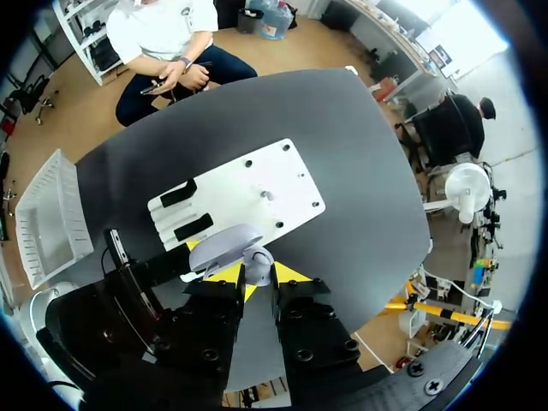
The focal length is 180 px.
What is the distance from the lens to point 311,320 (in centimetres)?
6.4

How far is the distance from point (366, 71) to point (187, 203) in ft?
8.326

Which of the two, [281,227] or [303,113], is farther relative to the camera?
[303,113]

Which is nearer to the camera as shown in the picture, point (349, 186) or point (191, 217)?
point (191, 217)

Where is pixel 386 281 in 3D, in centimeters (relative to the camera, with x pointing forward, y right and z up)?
(35.7, 31.9, -21.3)

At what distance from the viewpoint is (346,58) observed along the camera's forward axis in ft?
5.060

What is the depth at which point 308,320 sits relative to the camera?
0.064 m

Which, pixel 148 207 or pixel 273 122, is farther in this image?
pixel 273 122

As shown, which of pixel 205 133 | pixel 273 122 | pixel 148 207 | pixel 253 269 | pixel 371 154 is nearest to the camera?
pixel 253 269

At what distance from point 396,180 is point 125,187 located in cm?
64.6

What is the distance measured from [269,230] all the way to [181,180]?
7.10 inches

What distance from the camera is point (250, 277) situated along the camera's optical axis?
0.110 metres

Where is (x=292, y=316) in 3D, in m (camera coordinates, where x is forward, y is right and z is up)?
(0.067, 0.012, -0.051)

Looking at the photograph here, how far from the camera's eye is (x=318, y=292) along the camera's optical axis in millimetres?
78

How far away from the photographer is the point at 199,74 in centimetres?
53.1

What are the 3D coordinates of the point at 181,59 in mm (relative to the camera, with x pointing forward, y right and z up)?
(436, -282, 483)

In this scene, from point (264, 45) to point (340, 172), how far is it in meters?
1.753

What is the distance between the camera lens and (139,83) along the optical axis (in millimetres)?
544

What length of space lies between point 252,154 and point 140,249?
275mm

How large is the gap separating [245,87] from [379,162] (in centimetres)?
37.9

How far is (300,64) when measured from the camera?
4.414ft

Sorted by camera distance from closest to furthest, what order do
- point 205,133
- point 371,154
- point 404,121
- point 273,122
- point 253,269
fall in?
point 253,269
point 205,133
point 273,122
point 371,154
point 404,121

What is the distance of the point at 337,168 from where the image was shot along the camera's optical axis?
0.364 m
